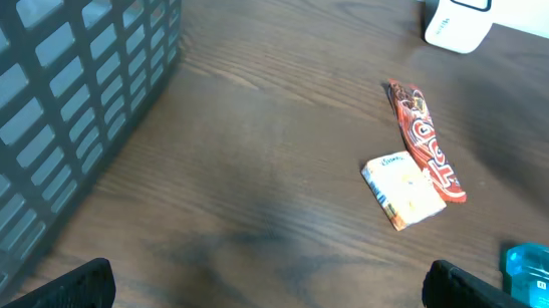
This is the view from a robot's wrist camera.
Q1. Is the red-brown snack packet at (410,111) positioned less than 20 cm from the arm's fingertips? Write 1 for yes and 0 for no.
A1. 0

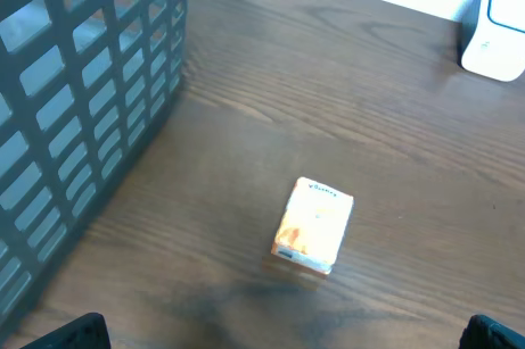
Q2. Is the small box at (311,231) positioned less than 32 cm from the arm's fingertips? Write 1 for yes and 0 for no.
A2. 1

